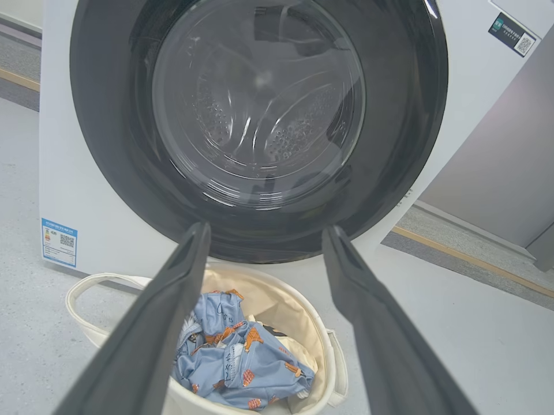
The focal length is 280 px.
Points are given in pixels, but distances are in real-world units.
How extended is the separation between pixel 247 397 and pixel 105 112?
1.436 ft

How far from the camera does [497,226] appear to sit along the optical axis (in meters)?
1.62

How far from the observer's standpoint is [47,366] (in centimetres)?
47.1

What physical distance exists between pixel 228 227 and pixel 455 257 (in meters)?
1.32

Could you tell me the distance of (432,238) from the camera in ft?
4.53

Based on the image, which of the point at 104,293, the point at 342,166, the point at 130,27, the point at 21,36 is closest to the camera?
the point at 130,27

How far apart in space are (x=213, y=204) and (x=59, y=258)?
0.37 metres

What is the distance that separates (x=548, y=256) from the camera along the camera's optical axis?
1.61m

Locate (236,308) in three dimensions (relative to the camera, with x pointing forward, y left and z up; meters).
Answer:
(0.516, 0.073, -0.183)

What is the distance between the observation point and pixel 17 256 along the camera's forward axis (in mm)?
581

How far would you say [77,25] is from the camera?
0.964ft

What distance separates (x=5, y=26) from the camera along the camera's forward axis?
1084mm

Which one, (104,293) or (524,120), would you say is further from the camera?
(524,120)

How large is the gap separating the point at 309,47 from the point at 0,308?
692 millimetres

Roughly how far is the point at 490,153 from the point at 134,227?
1.62m

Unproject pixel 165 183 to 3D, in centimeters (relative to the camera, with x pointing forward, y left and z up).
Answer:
(42.8, 17.0, 3.7)

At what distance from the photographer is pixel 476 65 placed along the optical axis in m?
0.36

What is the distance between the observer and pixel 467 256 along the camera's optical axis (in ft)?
4.58

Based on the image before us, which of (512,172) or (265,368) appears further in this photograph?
(512,172)

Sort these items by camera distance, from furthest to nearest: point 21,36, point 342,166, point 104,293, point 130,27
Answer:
point 21,36
point 104,293
point 342,166
point 130,27

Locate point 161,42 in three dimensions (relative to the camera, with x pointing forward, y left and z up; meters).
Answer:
(0.345, 0.146, 0.207)

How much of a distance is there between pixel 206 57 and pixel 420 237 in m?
1.31

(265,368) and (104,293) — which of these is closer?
(265,368)
